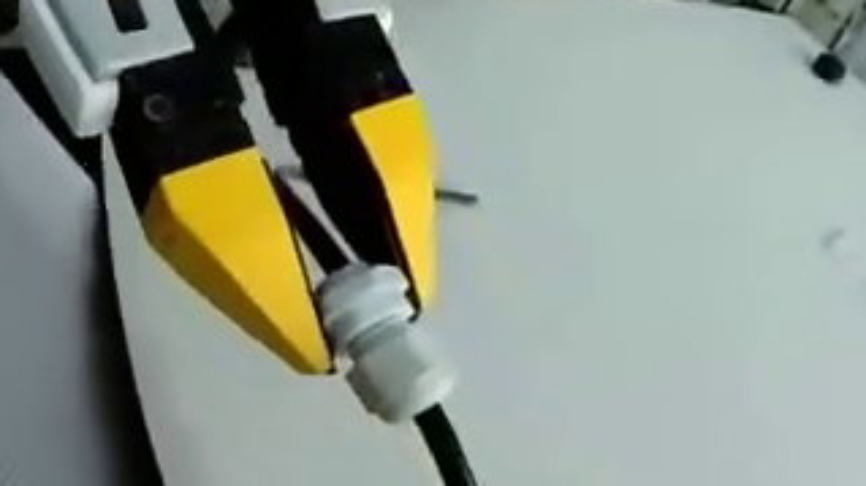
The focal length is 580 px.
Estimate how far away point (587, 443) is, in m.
0.294
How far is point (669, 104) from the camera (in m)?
0.562
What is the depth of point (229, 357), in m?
0.277
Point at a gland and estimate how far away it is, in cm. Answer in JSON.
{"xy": [386, 348], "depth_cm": 10.9}
